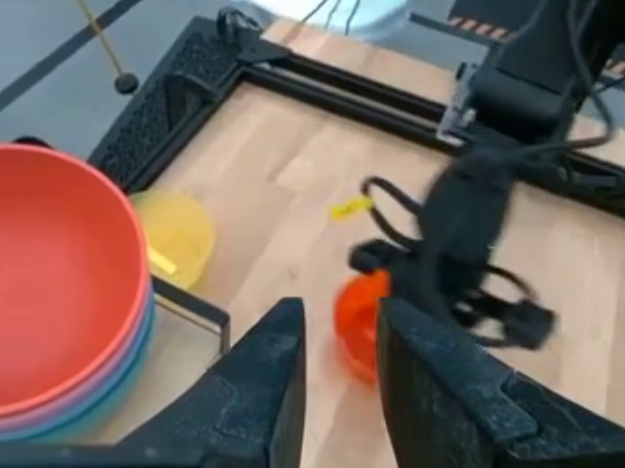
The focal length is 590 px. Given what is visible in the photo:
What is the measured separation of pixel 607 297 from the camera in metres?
0.66

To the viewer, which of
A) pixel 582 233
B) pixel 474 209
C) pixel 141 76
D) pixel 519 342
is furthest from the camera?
pixel 141 76

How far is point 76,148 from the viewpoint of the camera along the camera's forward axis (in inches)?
73.85

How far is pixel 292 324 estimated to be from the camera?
0.290 ft

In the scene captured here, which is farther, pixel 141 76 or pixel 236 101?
pixel 141 76

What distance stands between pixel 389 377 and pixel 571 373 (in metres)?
0.58

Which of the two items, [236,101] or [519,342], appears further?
[236,101]

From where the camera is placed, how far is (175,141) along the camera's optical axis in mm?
720

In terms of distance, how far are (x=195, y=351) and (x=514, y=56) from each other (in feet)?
1.02

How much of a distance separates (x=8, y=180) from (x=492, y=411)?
0.33 metres

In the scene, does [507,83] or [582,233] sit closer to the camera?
[507,83]

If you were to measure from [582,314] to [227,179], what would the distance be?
43.2 centimetres

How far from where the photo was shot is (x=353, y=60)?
877 mm

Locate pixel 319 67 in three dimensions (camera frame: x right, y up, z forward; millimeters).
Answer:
(9, 240, 836)

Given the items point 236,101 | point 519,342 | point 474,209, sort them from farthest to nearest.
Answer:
point 236,101 > point 519,342 > point 474,209

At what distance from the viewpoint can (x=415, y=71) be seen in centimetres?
87.6

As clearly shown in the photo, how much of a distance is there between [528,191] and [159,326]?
0.53m

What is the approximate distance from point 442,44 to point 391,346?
2376 millimetres

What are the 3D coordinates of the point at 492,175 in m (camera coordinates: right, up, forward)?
(0.121, 0.040, 0.396)

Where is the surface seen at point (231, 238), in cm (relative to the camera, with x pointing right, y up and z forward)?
(-9.2, -0.5, 65.3)

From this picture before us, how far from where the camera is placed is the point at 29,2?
93.03 inches

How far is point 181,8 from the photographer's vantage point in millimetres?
2444

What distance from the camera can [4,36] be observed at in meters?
2.21
